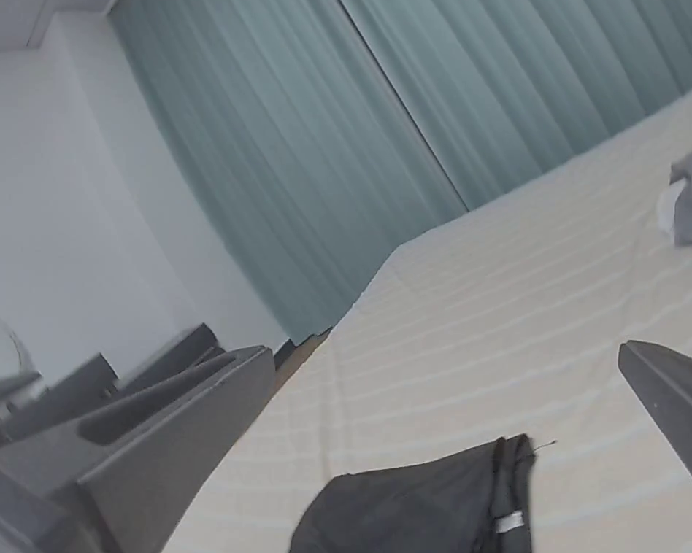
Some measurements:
camera-to-spot at (352, 30) distance ... 1.6 meters
line length the spot at (483, 150) to the spot at (578, 81) ... 0.6 meters
the spot at (578, 81) depth (from camera) ... 1.3 meters
spatial distance the spot at (352, 30) to the spot at (464, 66) ... 0.6 meters
the spot at (483, 150) distance from lens ... 1.6 meters
depth order the spot at (147, 71) vs the spot at (464, 66) - farther ... the spot at (147, 71)
the spot at (174, 329) / the spot at (147, 71) distance ... 1.8 meters
